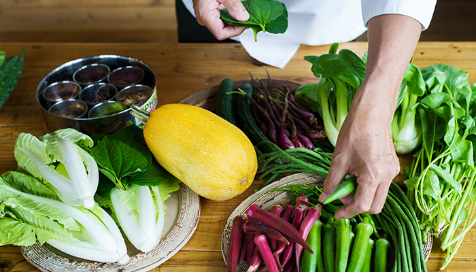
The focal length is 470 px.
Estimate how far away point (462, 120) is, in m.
0.73
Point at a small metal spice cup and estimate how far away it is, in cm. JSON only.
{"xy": [106, 109], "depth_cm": 84.7}
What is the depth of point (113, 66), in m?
0.96
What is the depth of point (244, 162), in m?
0.70
